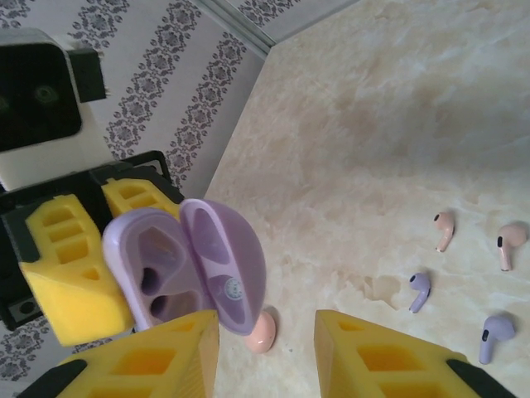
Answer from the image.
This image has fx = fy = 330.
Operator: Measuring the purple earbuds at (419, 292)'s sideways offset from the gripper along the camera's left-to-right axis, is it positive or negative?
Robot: Positive.
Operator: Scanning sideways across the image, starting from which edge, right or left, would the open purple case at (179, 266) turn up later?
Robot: Right.
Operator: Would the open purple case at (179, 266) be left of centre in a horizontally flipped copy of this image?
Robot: No.
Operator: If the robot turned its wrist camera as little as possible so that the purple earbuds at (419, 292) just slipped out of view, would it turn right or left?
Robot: Left.
